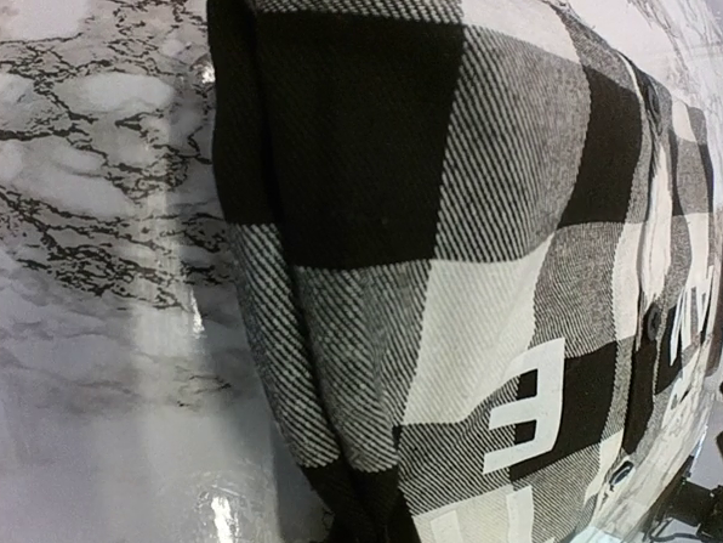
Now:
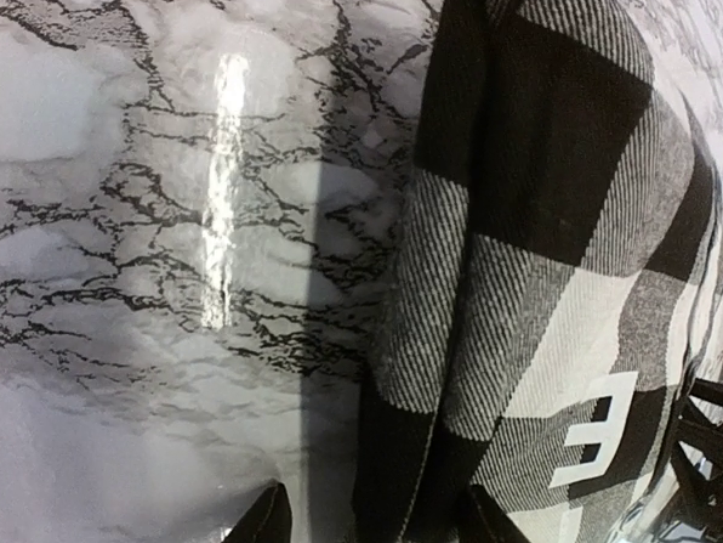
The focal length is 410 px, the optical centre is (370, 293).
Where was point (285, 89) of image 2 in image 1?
[85, 10]
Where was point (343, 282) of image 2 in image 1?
[135, 192]
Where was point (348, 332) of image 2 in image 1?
[143, 248]
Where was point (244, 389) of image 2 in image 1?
[35, 305]
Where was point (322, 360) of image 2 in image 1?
[114, 278]
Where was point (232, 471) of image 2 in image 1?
[32, 401]
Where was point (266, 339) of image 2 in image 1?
[53, 251]
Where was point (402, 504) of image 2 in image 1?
moved
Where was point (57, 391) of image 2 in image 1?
out of view
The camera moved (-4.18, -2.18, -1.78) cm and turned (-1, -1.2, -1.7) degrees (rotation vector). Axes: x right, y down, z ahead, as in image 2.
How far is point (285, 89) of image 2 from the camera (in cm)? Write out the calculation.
Same point in image 1: (85, 10)
Lens distortion: too large to triangulate
Depth by eye ~ 7.8 cm
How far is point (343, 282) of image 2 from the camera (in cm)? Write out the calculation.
Same point in image 1: (135, 192)
Lens distortion: too large to triangulate
Depth by eye ~ 9.4 cm
